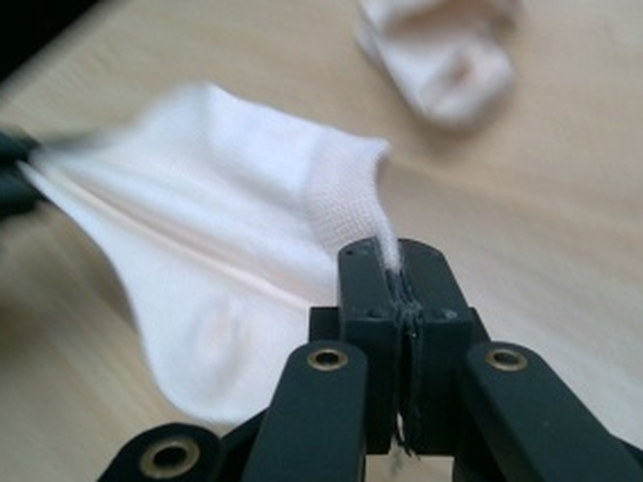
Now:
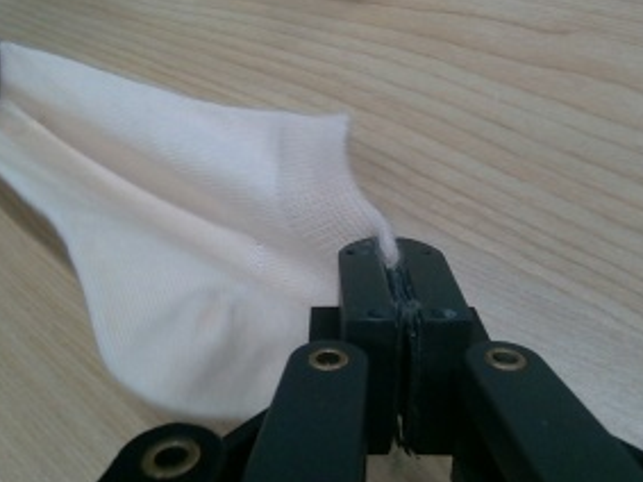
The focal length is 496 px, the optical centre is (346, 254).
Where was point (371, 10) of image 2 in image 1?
[458, 175]
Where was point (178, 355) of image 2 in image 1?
out of view
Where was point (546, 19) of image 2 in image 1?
[619, 194]
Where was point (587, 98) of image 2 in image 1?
out of view
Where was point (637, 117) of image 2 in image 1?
out of view
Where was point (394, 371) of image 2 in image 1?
on the gripper
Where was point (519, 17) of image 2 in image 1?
[593, 191]
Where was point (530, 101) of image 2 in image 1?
[607, 279]
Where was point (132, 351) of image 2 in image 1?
out of view
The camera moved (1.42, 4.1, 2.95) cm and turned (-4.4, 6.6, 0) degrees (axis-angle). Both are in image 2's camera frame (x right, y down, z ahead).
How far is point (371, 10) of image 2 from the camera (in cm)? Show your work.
Match in image 1: (458, 175)
Lens distortion: small
With the camera's turn undone = (458, 175) rotated by (4.4, -6.6, 0) degrees = (400, 137)
Shift in y = 137 - 10 = 127 px
Pixels from centre = 137 - 254 = -117 px
Depth = (focal length * move down - pixels from centre * move ahead) / shift = (496 * 4.1 - (-117) * 2.95) / 127 = (2033.6 - (-345.15)) / 127 = 2378.75 / 127 = 18.7 cm
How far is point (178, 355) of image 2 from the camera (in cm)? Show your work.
Match in image 1: out of view, so can't triangulate
Depth by eye ≈ 11.2 cm
